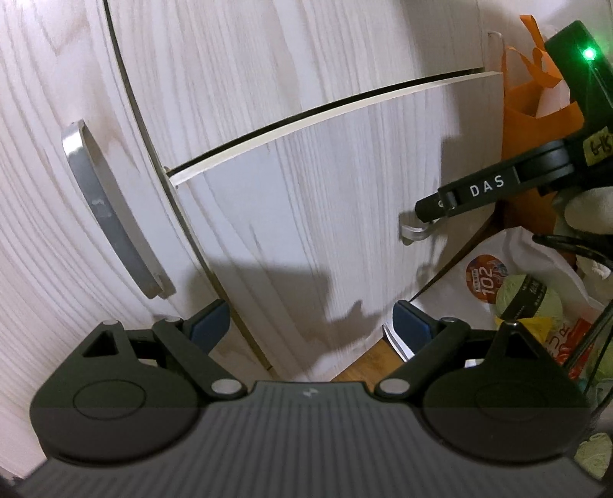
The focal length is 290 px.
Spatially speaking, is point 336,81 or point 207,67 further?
point 336,81

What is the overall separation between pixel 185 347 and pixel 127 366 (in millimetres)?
22

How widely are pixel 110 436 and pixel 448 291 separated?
41.0 centimetres

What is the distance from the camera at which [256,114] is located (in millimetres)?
163

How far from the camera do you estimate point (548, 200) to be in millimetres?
320

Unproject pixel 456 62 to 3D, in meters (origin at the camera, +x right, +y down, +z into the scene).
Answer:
(0.161, -0.208, 0.228)

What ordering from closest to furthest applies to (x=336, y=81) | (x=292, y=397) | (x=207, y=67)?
1. (x=292, y=397)
2. (x=207, y=67)
3. (x=336, y=81)

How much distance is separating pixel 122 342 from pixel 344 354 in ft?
0.96

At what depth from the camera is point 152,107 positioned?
0.419 ft

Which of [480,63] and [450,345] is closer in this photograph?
[450,345]

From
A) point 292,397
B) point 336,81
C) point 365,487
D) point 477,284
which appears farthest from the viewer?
point 477,284

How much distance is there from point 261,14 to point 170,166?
0.363 ft

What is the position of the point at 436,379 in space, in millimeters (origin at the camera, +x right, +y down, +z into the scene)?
(36, 36, 70)

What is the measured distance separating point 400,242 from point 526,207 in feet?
0.93

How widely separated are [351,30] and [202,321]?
21.3 centimetres

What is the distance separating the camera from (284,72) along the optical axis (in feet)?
0.52

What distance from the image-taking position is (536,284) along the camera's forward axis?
296 millimetres

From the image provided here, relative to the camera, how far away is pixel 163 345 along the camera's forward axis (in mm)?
82

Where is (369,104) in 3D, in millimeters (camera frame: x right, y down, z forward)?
(45, -111, 190)

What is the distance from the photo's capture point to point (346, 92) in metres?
0.19

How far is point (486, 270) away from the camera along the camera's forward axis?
1.225 feet

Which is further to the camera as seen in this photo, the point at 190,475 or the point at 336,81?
the point at 336,81

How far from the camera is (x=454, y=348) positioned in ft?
0.26
